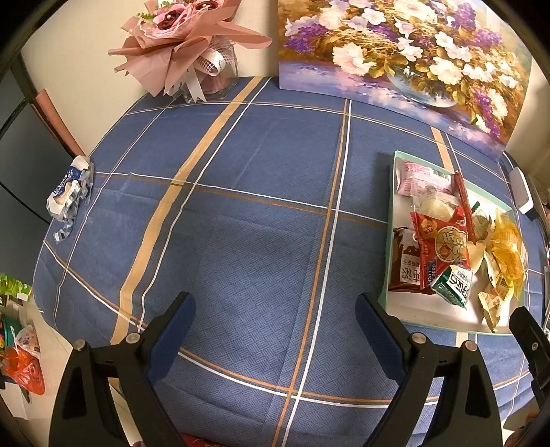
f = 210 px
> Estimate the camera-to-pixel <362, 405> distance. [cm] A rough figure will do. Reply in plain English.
I'd estimate 16 cm.
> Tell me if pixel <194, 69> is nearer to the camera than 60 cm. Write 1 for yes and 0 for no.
1
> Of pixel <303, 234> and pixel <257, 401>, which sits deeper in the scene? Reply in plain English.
Pixel <303, 234>, it's more distant.
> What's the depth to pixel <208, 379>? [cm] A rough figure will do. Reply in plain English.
Maybe 18 cm.
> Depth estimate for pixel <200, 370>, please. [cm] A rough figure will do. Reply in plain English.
19 cm or so.
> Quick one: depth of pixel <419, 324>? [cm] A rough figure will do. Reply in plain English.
The depth is 18 cm.
